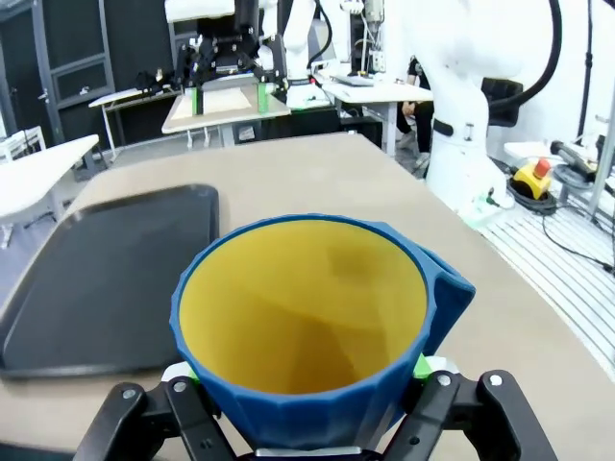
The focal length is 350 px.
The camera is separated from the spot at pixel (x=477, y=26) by 46.4 centimetres.
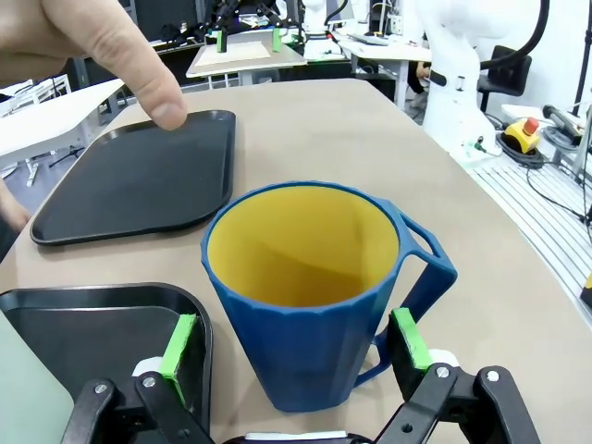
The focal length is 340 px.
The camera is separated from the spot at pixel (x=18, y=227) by 40.8 centimetres.
